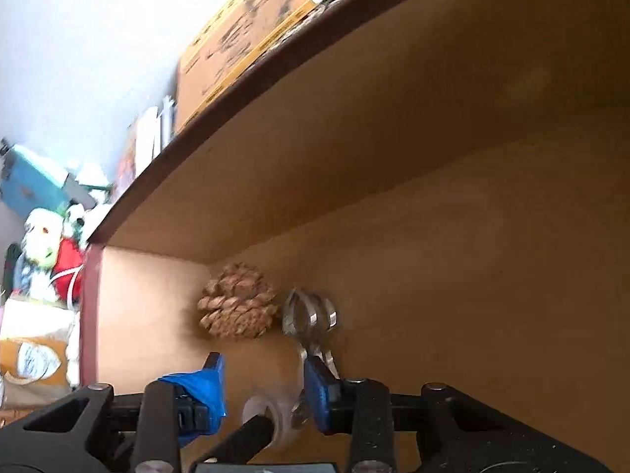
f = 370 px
The distance from the camera to the pine cone is 0.217 metres.
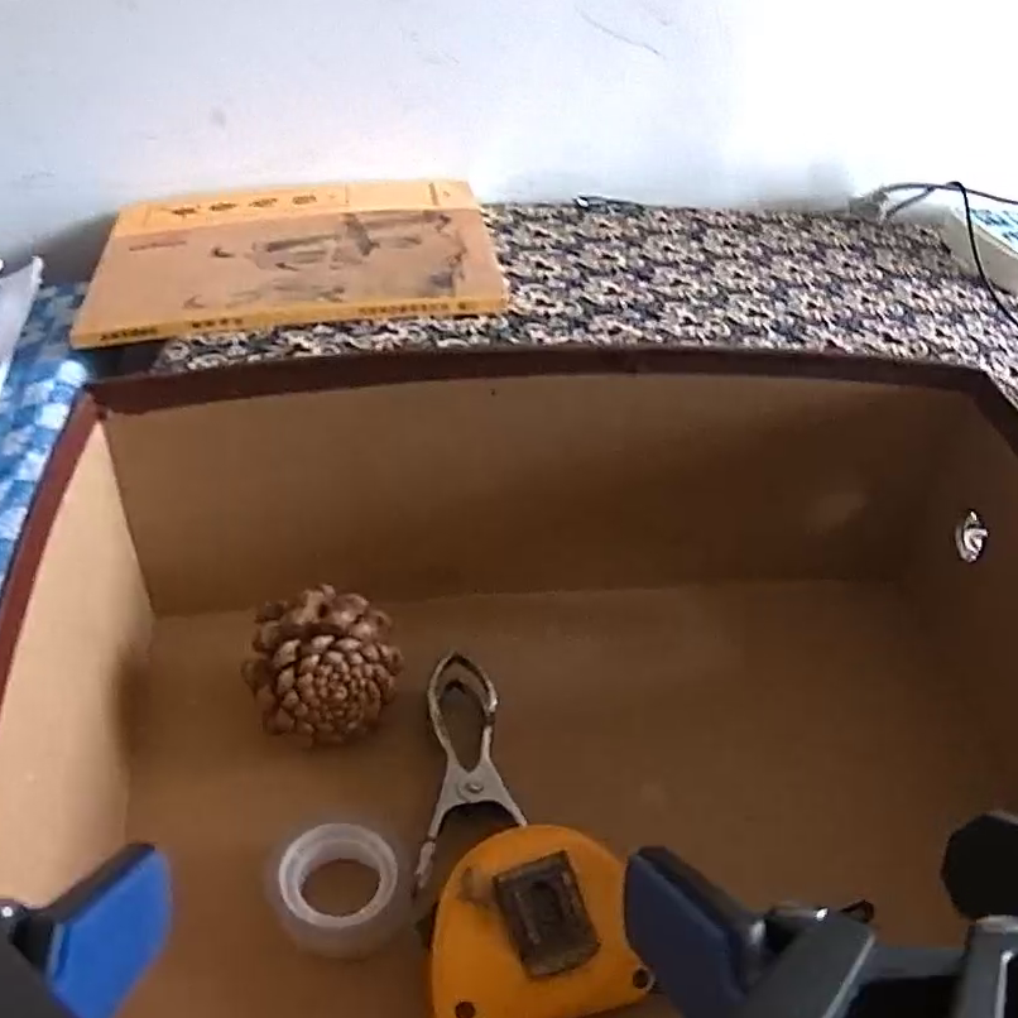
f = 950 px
The distance from the camera to the pine cone is 0.291 metres.
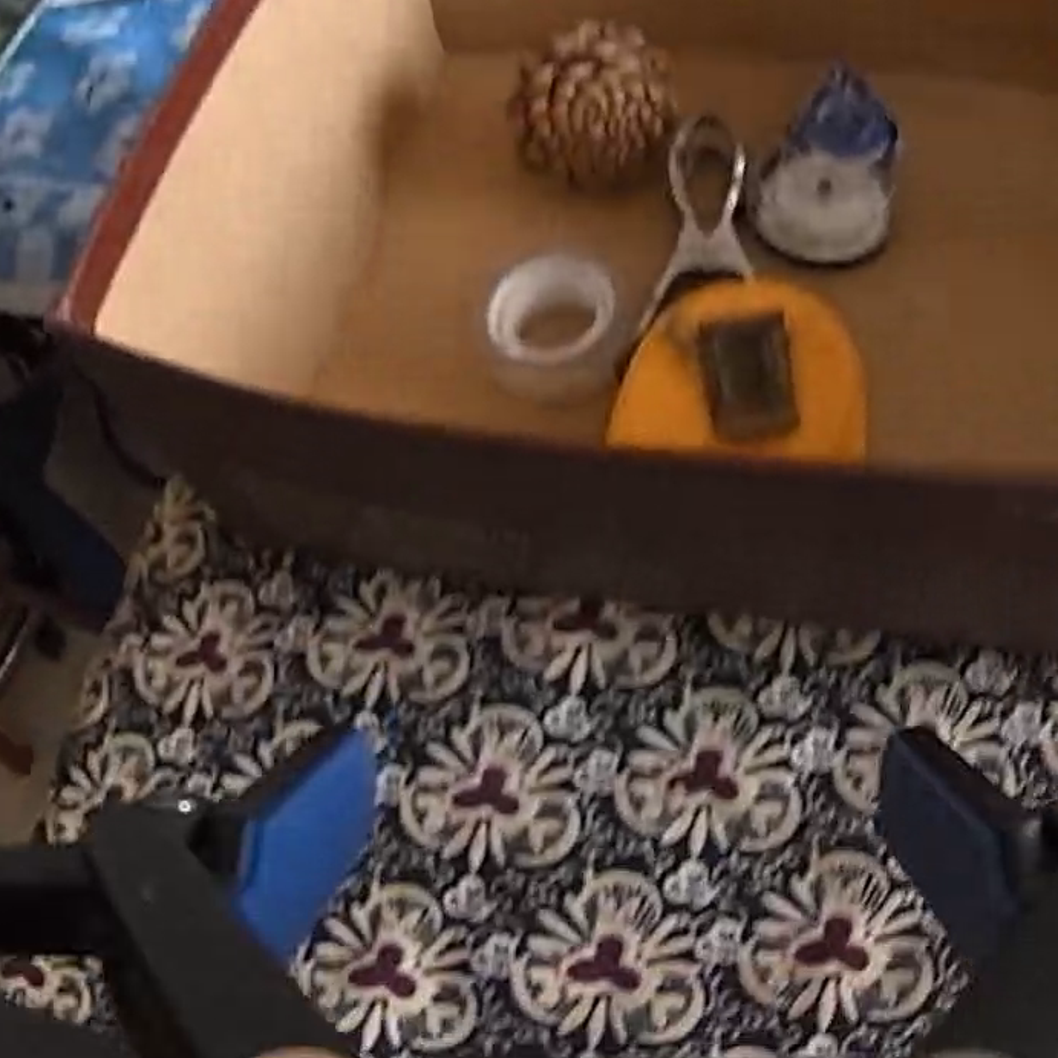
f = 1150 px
The distance from the camera to the pine cone is 0.319 metres.
